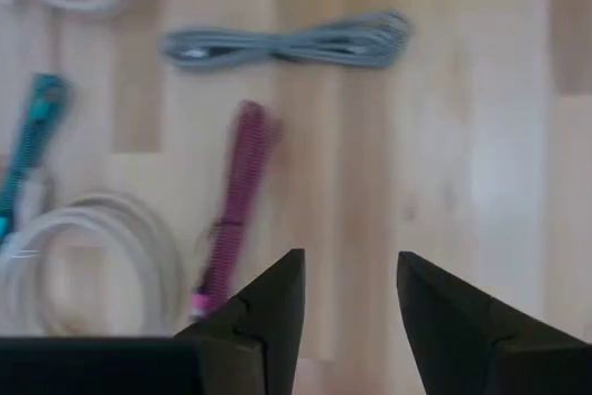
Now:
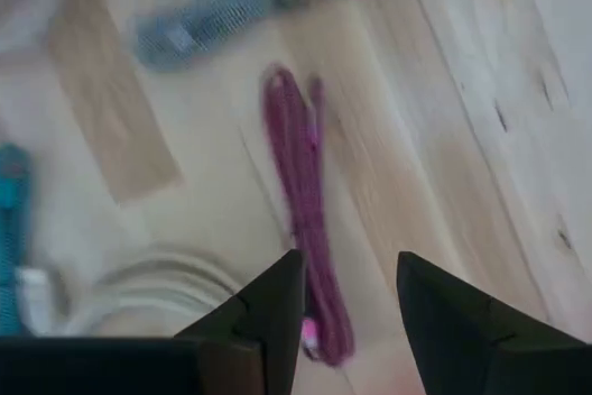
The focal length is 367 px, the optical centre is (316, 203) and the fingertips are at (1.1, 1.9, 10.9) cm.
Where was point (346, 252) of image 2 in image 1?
[253, 255]
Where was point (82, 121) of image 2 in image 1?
[114, 82]
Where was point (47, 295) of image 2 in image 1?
[37, 195]
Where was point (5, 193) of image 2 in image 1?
[42, 109]
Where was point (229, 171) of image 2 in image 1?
[195, 159]
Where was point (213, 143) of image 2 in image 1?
[193, 135]
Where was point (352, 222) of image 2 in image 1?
[264, 237]
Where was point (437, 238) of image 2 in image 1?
[322, 275]
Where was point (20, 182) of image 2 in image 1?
[54, 106]
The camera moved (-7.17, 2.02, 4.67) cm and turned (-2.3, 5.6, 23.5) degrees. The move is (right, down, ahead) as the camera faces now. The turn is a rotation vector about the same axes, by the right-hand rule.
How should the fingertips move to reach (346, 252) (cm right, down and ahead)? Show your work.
Match in image 1: (253, 255)
Lens distortion: small
With the camera's turn undone = (253, 255) rotated by (2.3, -5.6, -23.5) degrees = (240, 270)
Parallax in x = 240 - 346 = -106 px
Pixels from centre = 240 - 316 = -76 px
Depth = (focal length × move right - pixels from centre × move ahead) / parallax = (367 × (-7.17) - (-76) × 4.67) / (-106) = (-2631.39 - (-354.92)) / (-106) = -2276.47 / (-106) = 21.5 cm
Right of the camera = (x - centre x) × depth / focal length = (346 - 316) × 21.5 / 367 = 1.8 cm
Down from the camera = (y - centre y) × depth / focal length = (252 - 203) × 21.5 / 367 = 2.9 cm
From the fingertips = (right, down, depth) - fingertips = (1.8, 2.9, 21.5) - (1.1, 1.9, 10.9) = (0.7, 1.0, 10.6) cm
Between the fingers? no
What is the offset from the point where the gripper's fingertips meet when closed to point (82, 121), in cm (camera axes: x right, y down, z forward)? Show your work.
Match in image 1: (114, 82)
Lens distortion: small
With the camera's turn undone = (114, 82) rotated by (2.3, -5.6, -23.5) degrees = (25, 163)
Parallax in x = 25 - 82 = -57 px
Pixels from centre = 25 - 316 = -291 px
Depth = (focal length × move right - pixels from centre × move ahead) / parallax = (367 × (-7.17) - (-291) × 4.67) / (-57) = (-2631.39 - (-1358.97)) / (-57) = -1272.42 / (-57) = 22.3 cm
Right of the camera ≈ -14.4 cm
Down from the camera ≈ -5.0 cm
From the fingertips = (right, down, depth) - fingertips = (-14.4, -5.0, 22.3) - (1.1, 1.9, 10.9) = (-15.5, -6.9, 11.4) cm
Between the fingers? no
